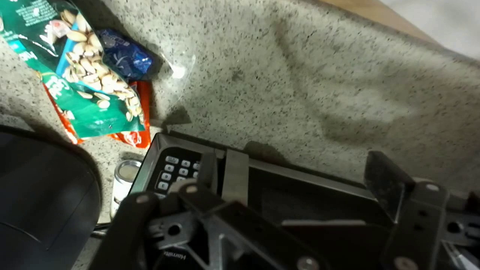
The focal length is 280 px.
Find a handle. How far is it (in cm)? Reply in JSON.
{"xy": [236, 176], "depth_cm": 33.5}
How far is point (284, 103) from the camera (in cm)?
39.7
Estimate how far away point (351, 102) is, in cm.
39.1
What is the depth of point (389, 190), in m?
0.135
